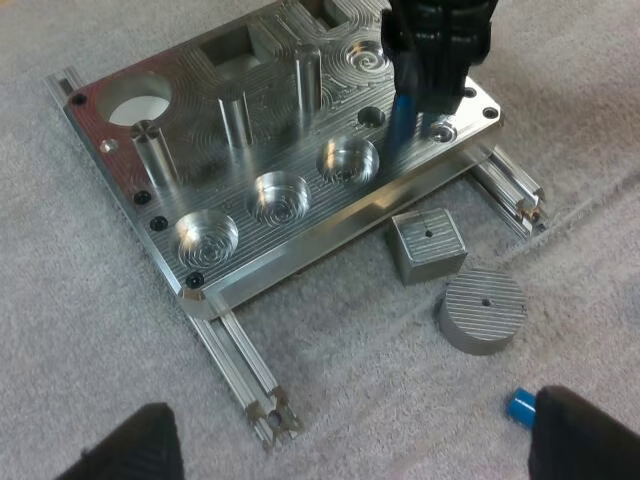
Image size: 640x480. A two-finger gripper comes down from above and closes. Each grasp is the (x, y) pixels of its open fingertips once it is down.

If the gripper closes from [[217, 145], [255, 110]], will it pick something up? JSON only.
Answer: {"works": true}

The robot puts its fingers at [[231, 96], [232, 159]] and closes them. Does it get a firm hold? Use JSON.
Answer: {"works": true}

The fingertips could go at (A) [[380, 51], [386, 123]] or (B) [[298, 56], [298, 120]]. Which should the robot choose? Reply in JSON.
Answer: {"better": "B", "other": "misses"}

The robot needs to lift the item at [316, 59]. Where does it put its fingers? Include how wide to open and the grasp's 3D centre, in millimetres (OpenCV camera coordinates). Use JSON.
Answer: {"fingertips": [[279, 89], [337, 87]], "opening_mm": 38, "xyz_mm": [-16, -107, 401]}

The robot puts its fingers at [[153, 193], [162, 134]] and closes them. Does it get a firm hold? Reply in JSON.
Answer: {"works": true}

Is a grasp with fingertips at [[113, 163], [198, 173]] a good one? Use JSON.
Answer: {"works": true}

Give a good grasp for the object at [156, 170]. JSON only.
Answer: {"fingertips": [[126, 175], [188, 153]]}

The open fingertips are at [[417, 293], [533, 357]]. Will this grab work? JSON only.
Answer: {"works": true}

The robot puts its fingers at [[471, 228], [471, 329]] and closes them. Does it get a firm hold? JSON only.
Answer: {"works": false, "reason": "finger_hits_object"}

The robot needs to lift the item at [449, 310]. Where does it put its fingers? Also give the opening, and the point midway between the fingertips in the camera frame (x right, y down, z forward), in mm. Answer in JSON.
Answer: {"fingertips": [[462, 371], [486, 263]], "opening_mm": 79, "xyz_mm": [92, 41, 393]}

